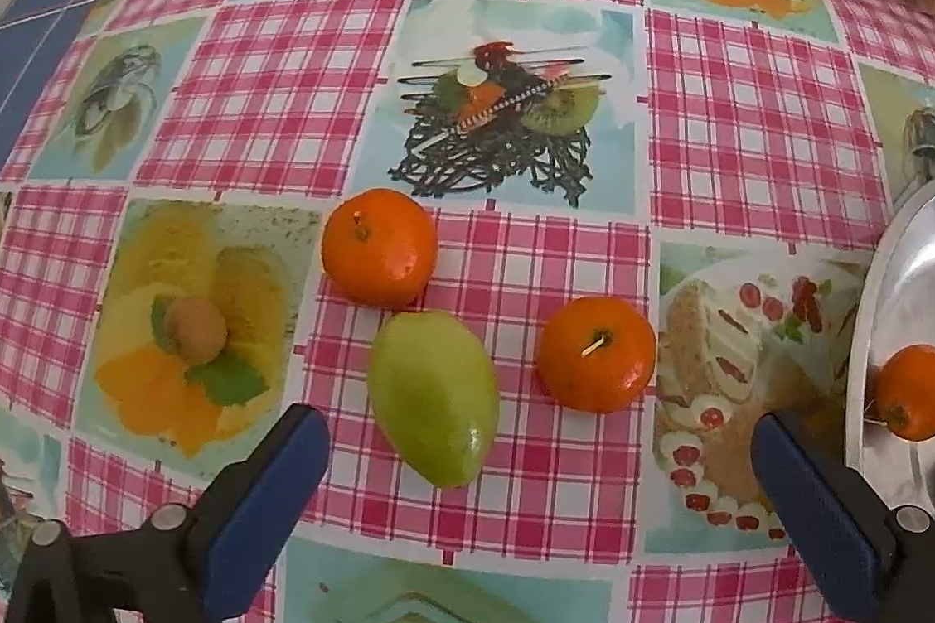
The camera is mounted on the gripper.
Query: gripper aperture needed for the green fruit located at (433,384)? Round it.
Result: I'd estimate 4 cm.
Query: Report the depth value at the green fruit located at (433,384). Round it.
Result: 13 cm or so.
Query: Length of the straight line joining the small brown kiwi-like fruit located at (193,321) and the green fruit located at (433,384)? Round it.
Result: The distance is about 9 cm.
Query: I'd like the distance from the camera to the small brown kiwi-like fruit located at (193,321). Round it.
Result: I'd say 15 cm.
